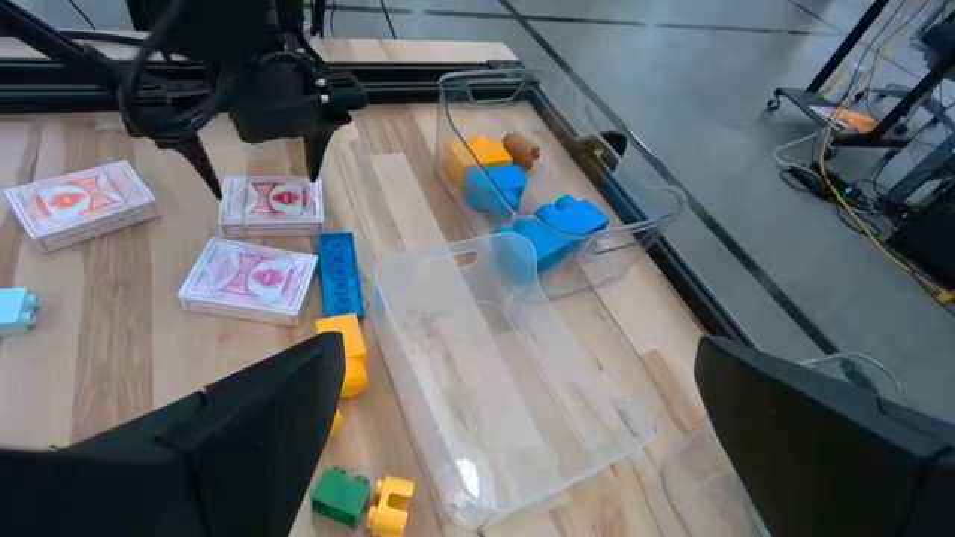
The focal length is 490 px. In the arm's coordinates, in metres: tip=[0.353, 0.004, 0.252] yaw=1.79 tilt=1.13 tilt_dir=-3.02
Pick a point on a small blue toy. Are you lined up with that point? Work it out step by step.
Small blue toy: pixel (482, 200)
Spot straight below the gripper: below the picture
Offset right in the picture ≈ 0.041 m
Offset up in the picture ≈ 0.340 m
Picture right, in the arm's axes = (cos(yaw), sin(yaw)) = (cos(1.79), sin(1.79)) = (-0.217, 0.976)
Picture up, in the arm's axes = (-sin(yaw), cos(yaw)) = (-0.976, -0.217)
Move = offset right × picture right + offset up × picture up = 0.041 × (-0.217, 0.976) + 0.340 × (-0.976, -0.217) = (-0.341, -0.034) m
Target = tip + move = (0.353, 0.004) + (-0.341, -0.034) = (0.012, -0.030) m
Length of the move = √((-0.341)² + (-0.034)²) = 0.343 m
Lined up (within 0.02 m)? 0.343 ≥ 0.02, so no
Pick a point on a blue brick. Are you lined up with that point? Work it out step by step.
Blue brick: pixel (343, 303)
Spot straight below the gripper: below the picture
Offset right in the picture ≈ -0.076 m
Offset up in the picture ≈ 0.202 m
Picture right, in the arm's axes = (cos(yaw), sin(yaw)) = (cos(1.79), sin(1.79)) = (-0.217, 0.976)
Picture up, in the arm's axes = (-sin(yaw), cos(yaw)) = (-0.976, -0.217)
Move = offset right × picture right + offset up × picture up = -0.076 × (-0.217, 0.976) + 0.202 × (-0.976, -0.217) = (-0.181, -0.118) m
Target = tip + move = (0.353, 0.004) + (-0.181, -0.118) = (0.172, -0.114) m
Length of the move = √((-0.181)² + (-0.118)²) = 0.216 m
Lined up (within 0.02 m)? 0.216 ≥ 0.02, so no
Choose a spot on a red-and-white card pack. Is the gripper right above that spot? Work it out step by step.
Red-and-white card pack: pixel (249, 278)
Spot straight below the gripper: below the picture
Offset right in the picture ≈ -0.154 m
Offset up in the picture ≈ 0.211 m
Picture right, in the arm's axes = (cos(yaw), sin(yaw)) = (cos(1.79), sin(1.79)) = (-0.217, 0.976)
Picture up, in the arm's axes = (-sin(yaw), cos(yaw)) = (-0.976, -0.217)
Move = offset right × picture right + offset up × picture up = -0.154 × (-0.217, 0.976) + 0.211 × (-0.976, -0.217) = (-0.173, -0.196) m
Target = tip + move = (0.353, 0.004) + (-0.173, -0.196) = (0.180, -0.192) m
Length of the move = √((-0.173)² + (-0.196)²) = 0.261 m
Lined up (within 0.02 m)? 0.261 ≥ 0.02, so no
